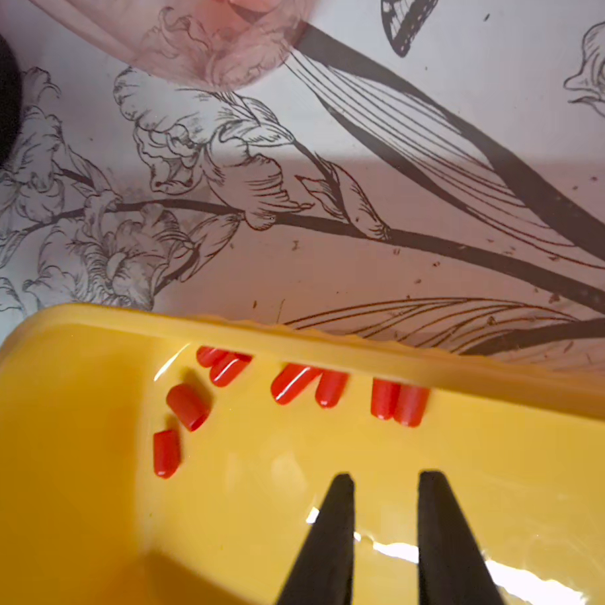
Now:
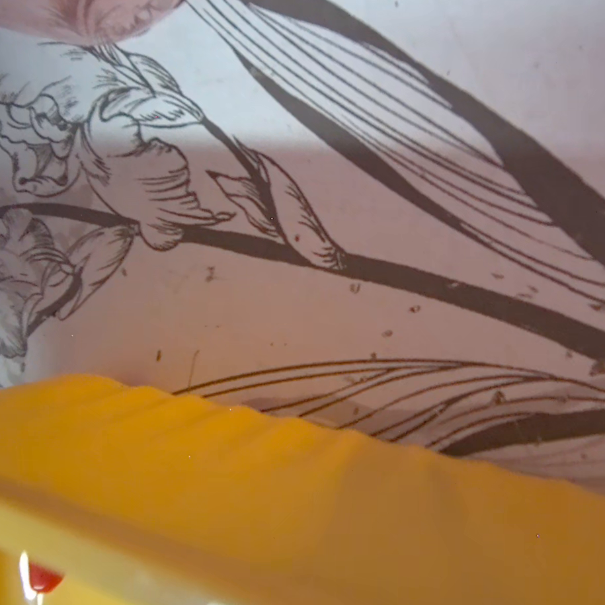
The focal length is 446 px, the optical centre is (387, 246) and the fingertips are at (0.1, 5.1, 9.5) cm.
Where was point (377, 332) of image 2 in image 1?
[411, 281]
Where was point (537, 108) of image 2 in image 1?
[515, 133]
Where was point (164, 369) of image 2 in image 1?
[258, 313]
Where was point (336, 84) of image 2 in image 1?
[385, 118]
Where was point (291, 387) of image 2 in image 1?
[351, 321]
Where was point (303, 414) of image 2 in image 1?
[362, 337]
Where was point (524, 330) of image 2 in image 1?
[507, 275]
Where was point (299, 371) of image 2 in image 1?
[357, 310]
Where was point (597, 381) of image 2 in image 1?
[553, 306]
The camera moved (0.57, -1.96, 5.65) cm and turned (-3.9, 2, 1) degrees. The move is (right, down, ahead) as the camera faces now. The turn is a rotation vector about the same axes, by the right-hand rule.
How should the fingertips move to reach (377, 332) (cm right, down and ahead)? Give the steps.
In image 1: (411, 281)
Lens distortion: small
Without the rotation = (411, 281) rotated by (3.9, -2, -1) degrees = (396, 250)
Shift in y = 250 - 332 = -82 px
Pixels from centre = 250 - 246 = 4 px
Depth = (focal length · move down - pixels from centre · move ahead) / shift = (446 · (-1.96) - 4 · 5.65) / (-82) = (-874.16 - 22.6) / (-82) = -896.76 / (-82) = 10.9 cm
Right of the camera = (x - centre x) · depth / focal length = (377 - 387) · 10.9 / 446 = -0.2 cm
Down from the camera = (y - centre y) · depth / focal length = (332 - 246) · 10.9 / 446 = 2.1 cm
Offset = (right, down, depth) - fingertips = (-0.2, 2.1, 10.9) - (0.1, 5.1, 9.5) = (-0.3, -3.0, 1.4) cm
Would the fingertips close on that exact spot? no
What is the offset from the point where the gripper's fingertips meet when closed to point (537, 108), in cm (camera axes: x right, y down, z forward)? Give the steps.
In image 1: (515, 133)
Lens distortion: small
Without the rotation = (515, 133) rotated by (3.9, -2, -1) degrees = (498, 99)
Shift in x = 498 - 537 = -39 px
Pixels from centre = 498 - 387 = 111 px
Depth = (focal length · move right - pixels from centre · move ahead) / shift = (446 · 0.57 - 111 · 5.65) / (-39) = (254.22 - 627.15) / (-39) = -372.93 / (-39) = 9.6 cm
Right of the camera ≈ 3.2 cm
Down from the camera ≈ -2.8 cm
Offset = (right, down, depth) - fingertips = (3.2, -2.8, 9.6) - (0.1, 5.1, 9.5) = (3.1, -7.9, 0.1) cm
Would the fingertips close on that exact spot? no
